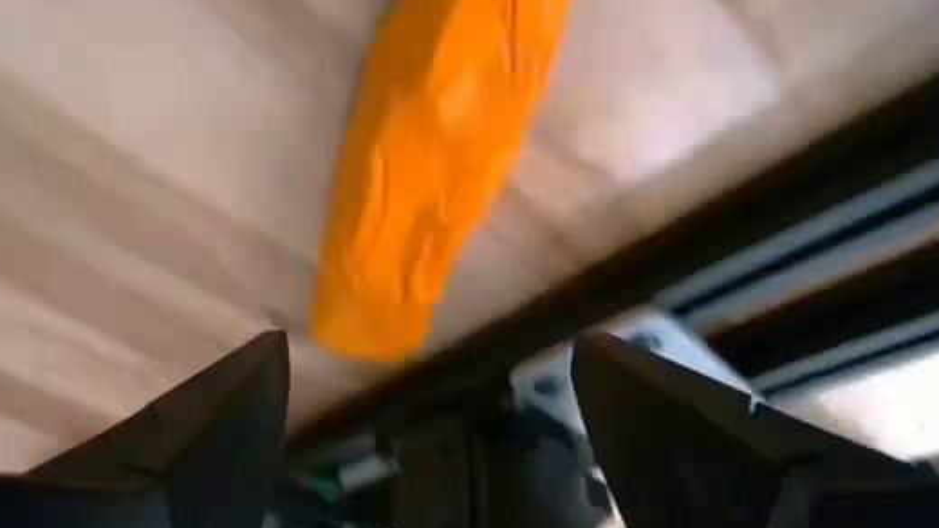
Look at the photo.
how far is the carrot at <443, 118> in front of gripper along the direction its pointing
Close to 2.9 cm.
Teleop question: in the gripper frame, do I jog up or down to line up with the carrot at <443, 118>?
It's up.
